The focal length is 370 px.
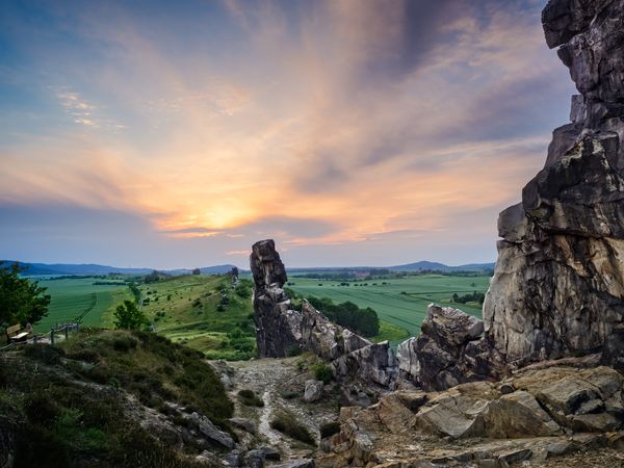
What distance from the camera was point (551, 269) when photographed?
35.6 m

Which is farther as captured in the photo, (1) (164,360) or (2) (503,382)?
(1) (164,360)

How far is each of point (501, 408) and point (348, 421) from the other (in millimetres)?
11763

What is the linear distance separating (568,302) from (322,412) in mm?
32814

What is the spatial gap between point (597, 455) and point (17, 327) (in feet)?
159

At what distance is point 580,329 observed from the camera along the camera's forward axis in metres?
32.6

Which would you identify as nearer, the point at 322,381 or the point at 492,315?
the point at 492,315

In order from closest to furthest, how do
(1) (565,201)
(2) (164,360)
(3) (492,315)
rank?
(1) (565,201) < (3) (492,315) < (2) (164,360)

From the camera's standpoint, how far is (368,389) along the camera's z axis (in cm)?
5672

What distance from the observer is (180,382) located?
43844mm

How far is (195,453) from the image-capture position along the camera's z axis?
82.9 ft

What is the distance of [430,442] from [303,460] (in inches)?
347

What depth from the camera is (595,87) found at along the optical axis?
119ft

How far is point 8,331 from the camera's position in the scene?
36.9 meters

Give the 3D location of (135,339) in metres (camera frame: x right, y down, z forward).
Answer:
(-23.69, 14.18, 49.84)

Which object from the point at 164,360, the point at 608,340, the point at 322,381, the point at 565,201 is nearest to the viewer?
the point at 608,340

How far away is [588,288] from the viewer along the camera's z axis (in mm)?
32375

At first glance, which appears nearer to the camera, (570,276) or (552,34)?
(570,276)

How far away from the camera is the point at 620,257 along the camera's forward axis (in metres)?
29.2

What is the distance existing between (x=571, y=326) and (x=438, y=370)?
16.8 metres

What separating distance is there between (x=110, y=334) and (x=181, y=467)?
114ft

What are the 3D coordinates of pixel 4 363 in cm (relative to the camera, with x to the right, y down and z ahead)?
(-2035, 857, 2456)

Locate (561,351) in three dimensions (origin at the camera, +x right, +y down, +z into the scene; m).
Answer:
(22.83, 10.72, 34.00)
